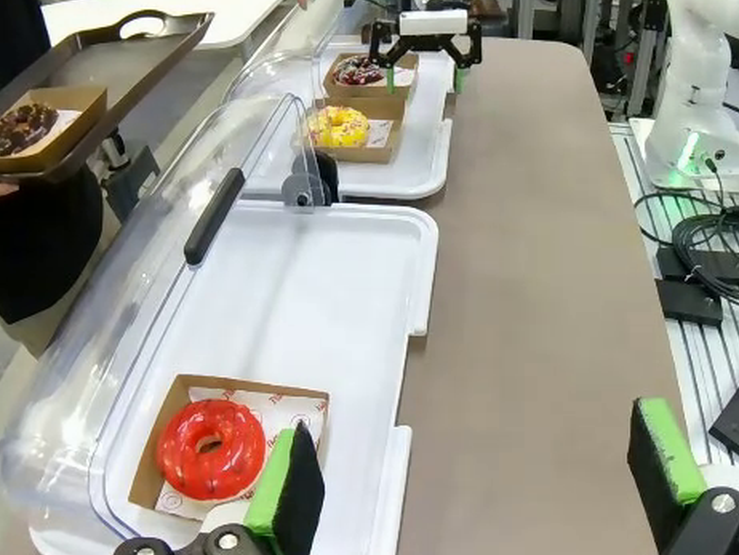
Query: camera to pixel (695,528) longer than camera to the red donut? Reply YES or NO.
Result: NO
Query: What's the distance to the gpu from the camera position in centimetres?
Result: The camera can't see the gpu from here.
